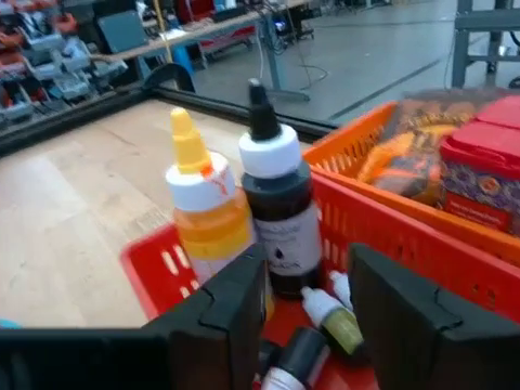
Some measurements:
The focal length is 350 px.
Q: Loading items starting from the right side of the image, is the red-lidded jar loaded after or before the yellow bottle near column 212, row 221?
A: before
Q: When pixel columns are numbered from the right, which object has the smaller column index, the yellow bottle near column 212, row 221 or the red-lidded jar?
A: the red-lidded jar
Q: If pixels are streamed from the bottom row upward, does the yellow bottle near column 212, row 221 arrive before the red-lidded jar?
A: yes
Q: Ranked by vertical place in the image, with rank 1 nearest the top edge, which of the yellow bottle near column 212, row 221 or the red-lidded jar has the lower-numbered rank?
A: the red-lidded jar
